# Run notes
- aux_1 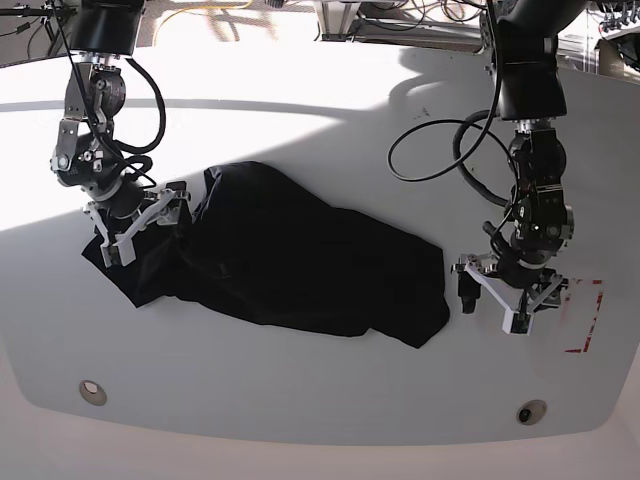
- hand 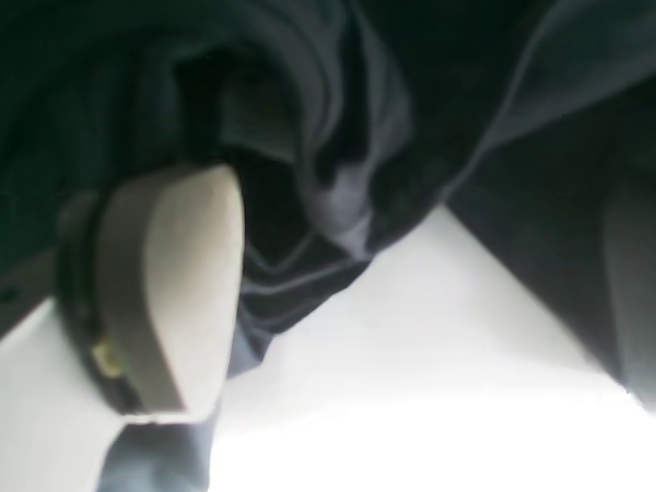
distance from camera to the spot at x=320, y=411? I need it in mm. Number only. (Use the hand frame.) 223
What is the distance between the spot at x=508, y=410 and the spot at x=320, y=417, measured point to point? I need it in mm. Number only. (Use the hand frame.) 68
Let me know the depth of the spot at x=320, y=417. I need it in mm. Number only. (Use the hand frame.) 223
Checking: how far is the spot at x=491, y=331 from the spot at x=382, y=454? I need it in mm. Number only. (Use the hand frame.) 60
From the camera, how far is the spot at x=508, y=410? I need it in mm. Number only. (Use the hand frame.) 208
